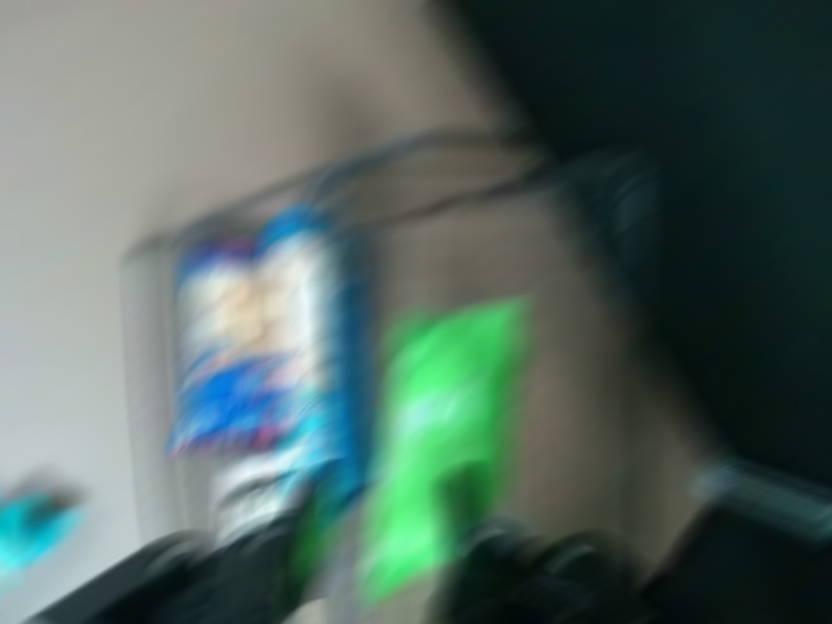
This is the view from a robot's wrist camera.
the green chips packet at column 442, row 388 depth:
8.2 in
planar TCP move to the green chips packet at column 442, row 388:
0.7 in to the right and 0.7 in up
